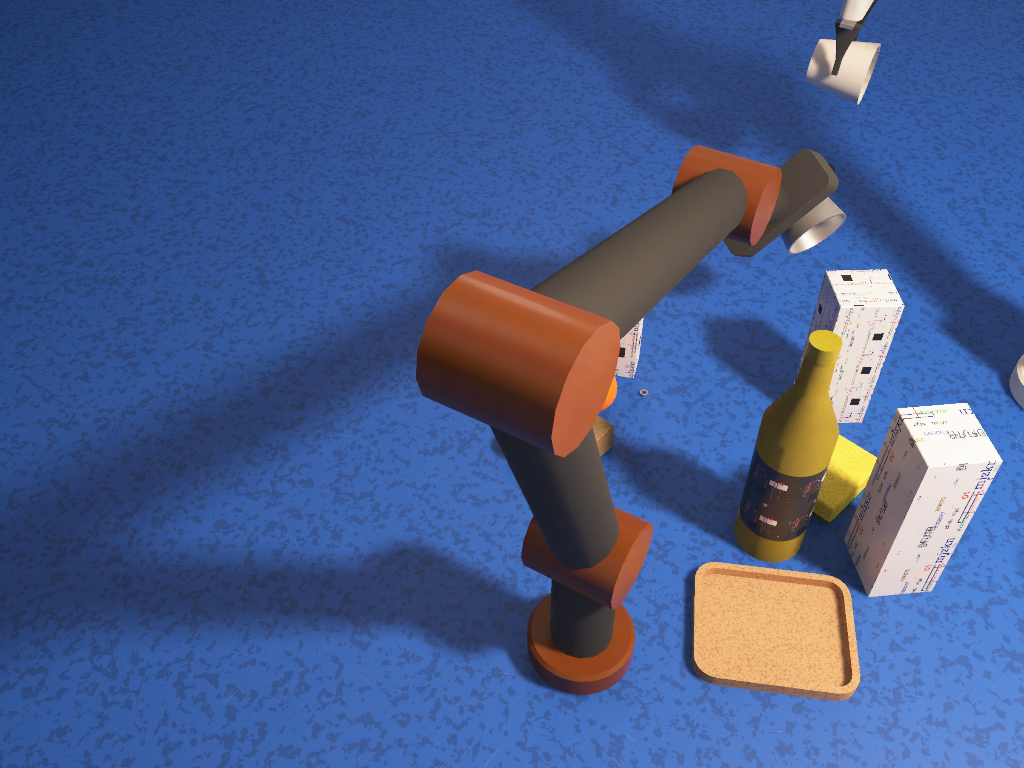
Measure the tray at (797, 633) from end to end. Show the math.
Actual size ≈ 16.5 cm
Endpoints: (693, 621), (855, 640)
Size in pixels = √((855 − 693)² + (640 − 621)²) = 163 px
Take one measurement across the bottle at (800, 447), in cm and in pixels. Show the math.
Actual size ≈ 7.3 cm
Endpoints: (758, 433), (830, 457)
Size in pixels = √((830 − 758)² + (457 − 433)²) = 76 px
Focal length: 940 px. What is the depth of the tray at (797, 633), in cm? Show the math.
Distance = focal length × actual size / size in pixels = 940 × 16.5 / 163 = 95.2 cm
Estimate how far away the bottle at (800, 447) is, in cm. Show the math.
Distance = focal length × actual size / size in pixels = 940 × 7.3 / 76 = 90.3 cm
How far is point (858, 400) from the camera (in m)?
1.173
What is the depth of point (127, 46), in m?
1.987
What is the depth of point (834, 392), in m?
1.162
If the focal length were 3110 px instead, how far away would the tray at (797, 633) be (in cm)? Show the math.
Distance = focal length × actual size / size in pixels = 3110 × 16.5 / 163 = 314.8 cm
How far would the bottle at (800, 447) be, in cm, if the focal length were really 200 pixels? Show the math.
Distance = focal length × actual size / size in pixels = 200 × 7.3 / 76 = 19.2 cm
